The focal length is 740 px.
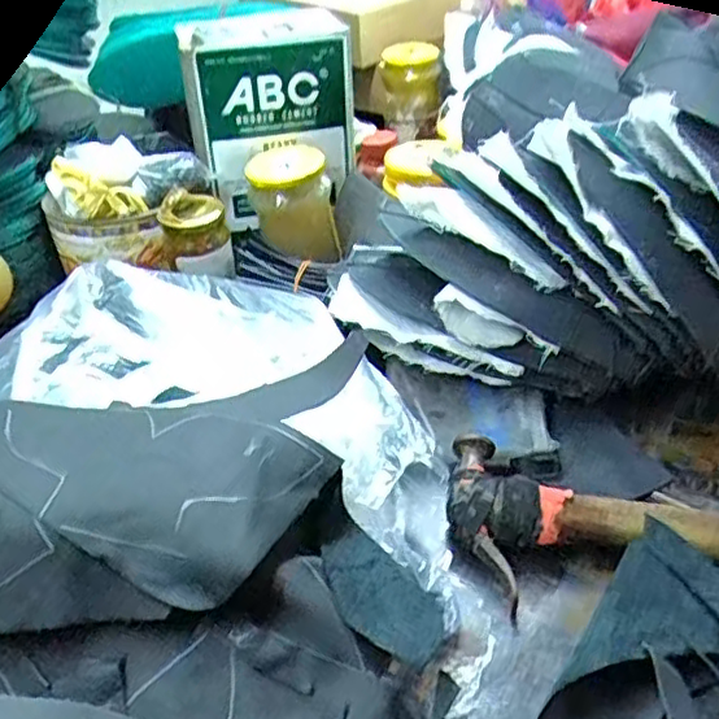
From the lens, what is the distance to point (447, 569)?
1.472 feet

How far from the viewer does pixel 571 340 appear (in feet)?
1.776

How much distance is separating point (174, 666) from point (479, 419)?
279mm

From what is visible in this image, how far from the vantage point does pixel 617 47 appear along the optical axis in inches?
46.20

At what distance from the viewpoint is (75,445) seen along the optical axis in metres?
0.417

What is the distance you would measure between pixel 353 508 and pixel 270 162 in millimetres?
364

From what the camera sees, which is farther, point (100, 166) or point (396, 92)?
point (396, 92)

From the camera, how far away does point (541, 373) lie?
0.553m

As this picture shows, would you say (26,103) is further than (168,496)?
Yes

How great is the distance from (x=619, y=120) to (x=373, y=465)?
1.011 feet

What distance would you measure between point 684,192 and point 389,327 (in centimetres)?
23.5

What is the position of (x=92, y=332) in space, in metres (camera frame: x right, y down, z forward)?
(-0.188, -0.019, 0.522)

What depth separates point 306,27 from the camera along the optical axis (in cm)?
70.1

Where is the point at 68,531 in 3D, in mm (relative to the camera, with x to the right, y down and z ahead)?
(-151, 89, 384)

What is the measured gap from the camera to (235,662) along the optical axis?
378mm

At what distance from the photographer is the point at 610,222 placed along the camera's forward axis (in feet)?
1.666

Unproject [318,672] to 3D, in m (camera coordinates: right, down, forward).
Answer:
(-0.021, 0.160, 0.378)

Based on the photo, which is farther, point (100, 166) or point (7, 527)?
point (100, 166)

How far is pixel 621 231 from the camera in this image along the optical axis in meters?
0.511

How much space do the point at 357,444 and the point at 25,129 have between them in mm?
535

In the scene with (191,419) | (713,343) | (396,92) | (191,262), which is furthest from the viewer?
(396,92)

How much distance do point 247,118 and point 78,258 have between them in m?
0.205

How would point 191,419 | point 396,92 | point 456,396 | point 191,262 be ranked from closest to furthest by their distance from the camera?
point 191,419 → point 456,396 → point 191,262 → point 396,92
